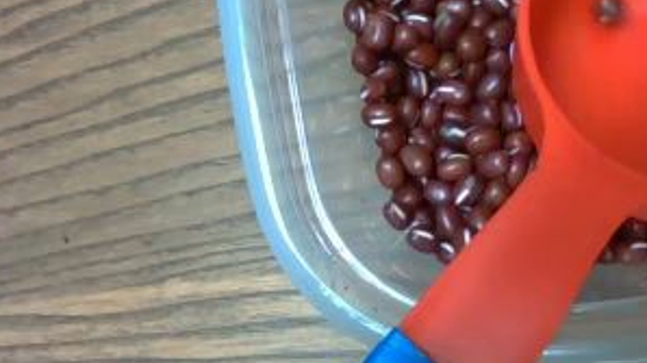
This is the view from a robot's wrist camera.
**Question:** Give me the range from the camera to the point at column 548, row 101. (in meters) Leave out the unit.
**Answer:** 0.112

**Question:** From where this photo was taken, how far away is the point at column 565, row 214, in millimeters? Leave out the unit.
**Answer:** 107

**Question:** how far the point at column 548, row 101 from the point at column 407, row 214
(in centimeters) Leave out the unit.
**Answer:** 4.7

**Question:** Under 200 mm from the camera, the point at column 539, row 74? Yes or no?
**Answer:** Yes

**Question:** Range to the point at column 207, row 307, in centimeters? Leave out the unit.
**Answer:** 21.2

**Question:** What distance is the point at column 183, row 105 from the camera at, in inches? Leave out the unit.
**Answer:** 8.5

